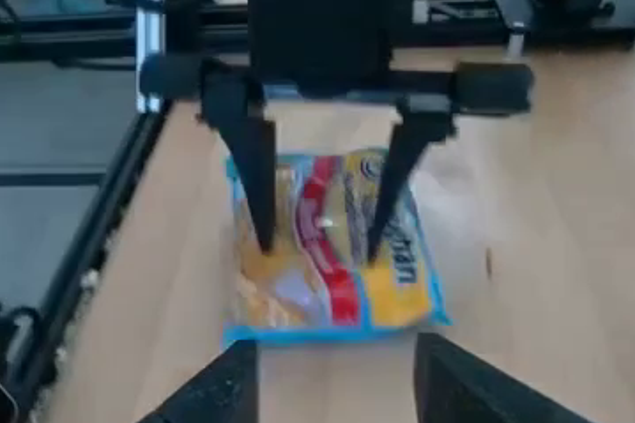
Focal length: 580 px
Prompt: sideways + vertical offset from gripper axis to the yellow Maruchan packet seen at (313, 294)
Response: 9mm to the right, 60mm down

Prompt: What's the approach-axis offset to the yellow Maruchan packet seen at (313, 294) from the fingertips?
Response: 186mm

